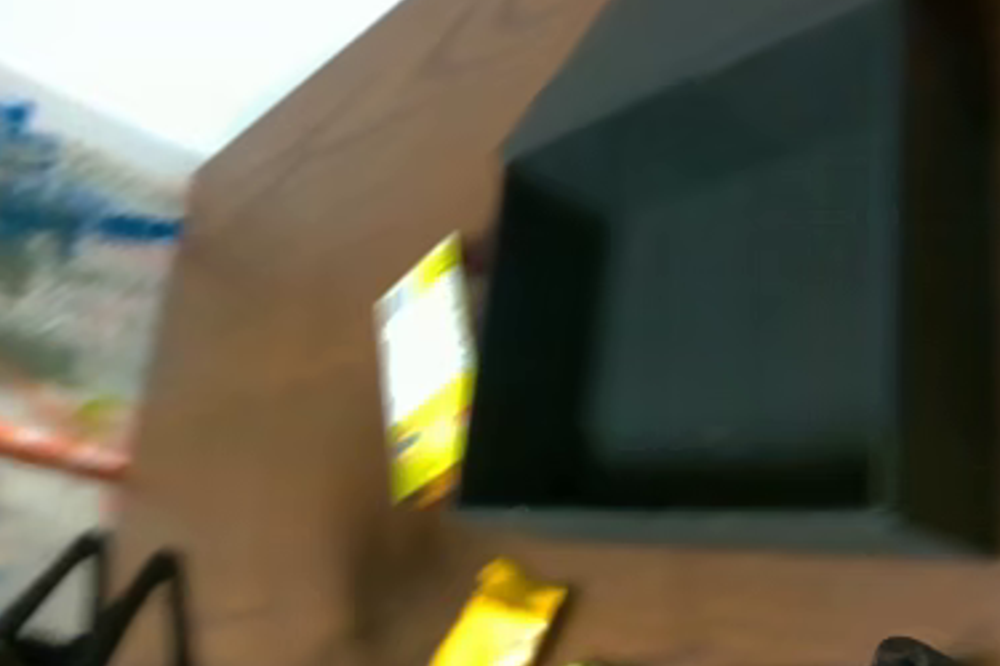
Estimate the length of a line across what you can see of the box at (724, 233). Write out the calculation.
True span ~ 20.7 cm
Edges: (497, 233), (993, 233)
Apparent span = 993 - 497 = 496 px
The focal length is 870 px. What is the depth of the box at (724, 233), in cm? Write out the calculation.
Depth = focal length * true span / apparent span = 870 * 20.7 / 496 = 36.3 cm
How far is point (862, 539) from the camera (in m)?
0.270
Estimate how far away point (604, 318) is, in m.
0.448
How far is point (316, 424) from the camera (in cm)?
67.2
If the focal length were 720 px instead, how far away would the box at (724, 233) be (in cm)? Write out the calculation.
Depth = focal length * true span / apparent span = 720 * 20.7 / 496 = 30.0 cm
